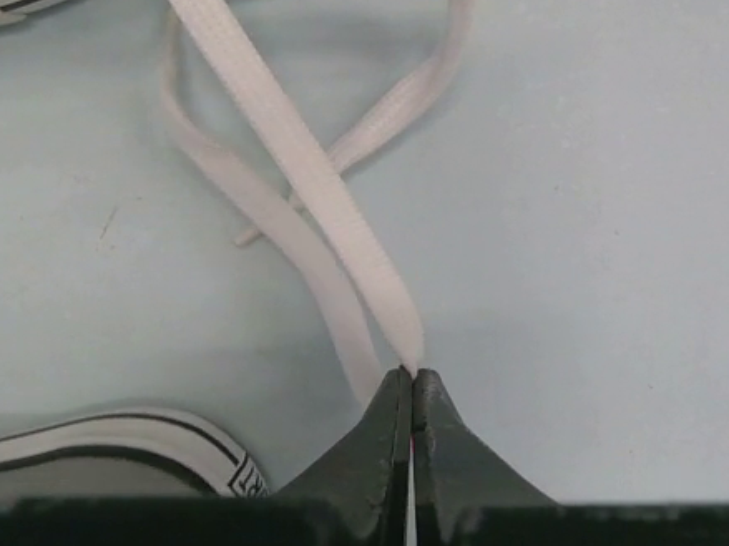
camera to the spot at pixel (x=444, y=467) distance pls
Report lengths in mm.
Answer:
About 89 mm from the camera.
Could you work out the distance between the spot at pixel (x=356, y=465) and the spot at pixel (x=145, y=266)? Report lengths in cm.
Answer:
Around 10.9 cm, point to point.
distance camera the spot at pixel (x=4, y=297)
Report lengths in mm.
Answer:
Close to 188 mm.
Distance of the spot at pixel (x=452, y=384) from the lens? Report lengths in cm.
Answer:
It's roughly 16.9 cm from the lens.
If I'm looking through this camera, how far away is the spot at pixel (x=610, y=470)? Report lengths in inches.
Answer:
Close to 6.5 in.
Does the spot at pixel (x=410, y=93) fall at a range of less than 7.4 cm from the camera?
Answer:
no
